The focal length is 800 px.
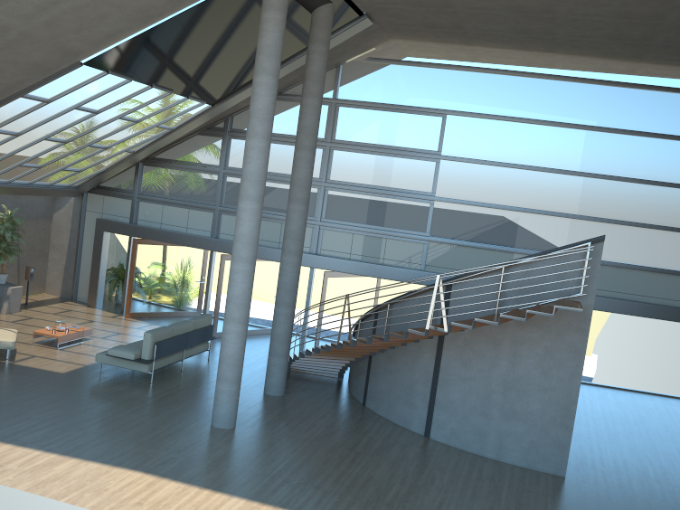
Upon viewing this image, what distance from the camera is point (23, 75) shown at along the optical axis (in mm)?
12060

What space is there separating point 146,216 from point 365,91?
248 inches

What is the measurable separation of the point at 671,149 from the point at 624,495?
8153 millimetres

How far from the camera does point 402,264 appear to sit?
17726mm

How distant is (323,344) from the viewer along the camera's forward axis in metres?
17.9

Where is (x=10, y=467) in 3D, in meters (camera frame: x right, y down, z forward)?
(-3.96, 2.55, 9.44)

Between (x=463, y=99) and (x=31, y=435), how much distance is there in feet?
36.6

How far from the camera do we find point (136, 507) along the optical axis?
29.0 ft

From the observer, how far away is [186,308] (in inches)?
812

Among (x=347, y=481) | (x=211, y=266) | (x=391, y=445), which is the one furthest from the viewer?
(x=211, y=266)

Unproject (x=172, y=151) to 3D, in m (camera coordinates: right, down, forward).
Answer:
(-4.08, -2.52, 19.31)

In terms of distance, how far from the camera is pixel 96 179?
63.9 ft

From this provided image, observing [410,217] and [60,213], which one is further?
[60,213]

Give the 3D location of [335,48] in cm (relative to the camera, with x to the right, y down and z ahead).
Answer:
(-9, -426, 1656)

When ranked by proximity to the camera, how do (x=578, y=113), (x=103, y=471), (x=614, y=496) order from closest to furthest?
(x=103, y=471) < (x=614, y=496) < (x=578, y=113)

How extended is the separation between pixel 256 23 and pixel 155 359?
6018 millimetres

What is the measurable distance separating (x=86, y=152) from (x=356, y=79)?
6130 millimetres

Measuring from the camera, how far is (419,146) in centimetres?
1751

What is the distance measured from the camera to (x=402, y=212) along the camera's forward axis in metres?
17.7

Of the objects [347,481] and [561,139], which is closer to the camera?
[347,481]

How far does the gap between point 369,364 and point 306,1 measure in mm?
6368

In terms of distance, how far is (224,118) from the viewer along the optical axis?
18633mm

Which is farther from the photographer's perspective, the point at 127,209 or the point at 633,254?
the point at 127,209
